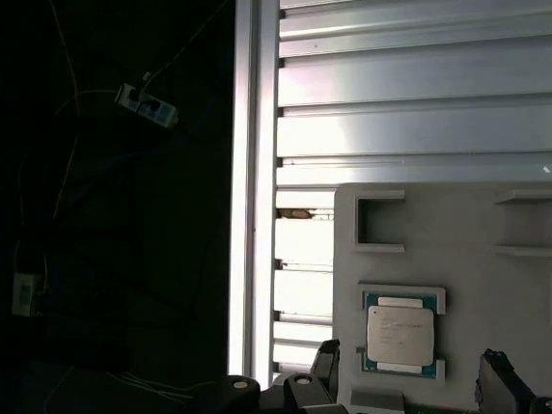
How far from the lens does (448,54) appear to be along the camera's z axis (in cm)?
27.0

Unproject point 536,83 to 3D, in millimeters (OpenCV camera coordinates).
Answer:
(174, -83, 254)

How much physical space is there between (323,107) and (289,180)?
0.201 feet

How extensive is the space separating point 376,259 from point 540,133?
13.7 cm

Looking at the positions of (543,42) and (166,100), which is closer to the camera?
(543,42)

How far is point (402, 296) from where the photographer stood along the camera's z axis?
255 millimetres

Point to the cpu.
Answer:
(399, 334)

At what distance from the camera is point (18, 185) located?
134.0 centimetres

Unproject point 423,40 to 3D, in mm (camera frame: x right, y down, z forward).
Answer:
(106, -120, 275)

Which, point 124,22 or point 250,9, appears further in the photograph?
point 124,22

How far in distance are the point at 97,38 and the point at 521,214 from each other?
139.1 centimetres

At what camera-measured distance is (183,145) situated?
1.18 meters

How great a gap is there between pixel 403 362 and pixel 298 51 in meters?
0.24

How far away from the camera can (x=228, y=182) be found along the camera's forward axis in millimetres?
1132

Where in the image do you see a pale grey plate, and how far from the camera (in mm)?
(456, 239), 253 mm

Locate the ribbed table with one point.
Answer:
(427, 74)

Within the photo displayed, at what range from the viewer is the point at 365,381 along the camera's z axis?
261 millimetres

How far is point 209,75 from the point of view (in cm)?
116.9

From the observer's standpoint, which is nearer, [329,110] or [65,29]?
[329,110]

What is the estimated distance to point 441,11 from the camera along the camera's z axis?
273mm
